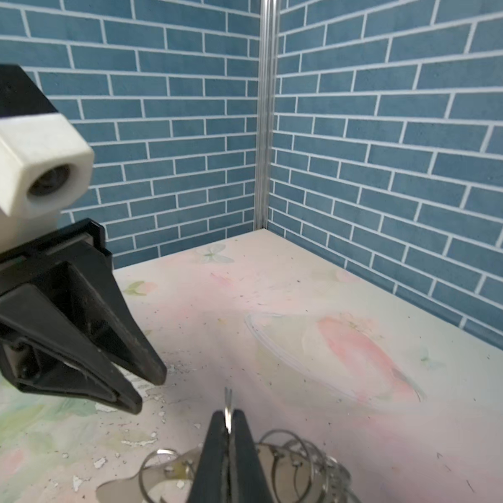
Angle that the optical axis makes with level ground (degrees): 26 degrees
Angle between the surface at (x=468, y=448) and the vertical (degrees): 90 degrees
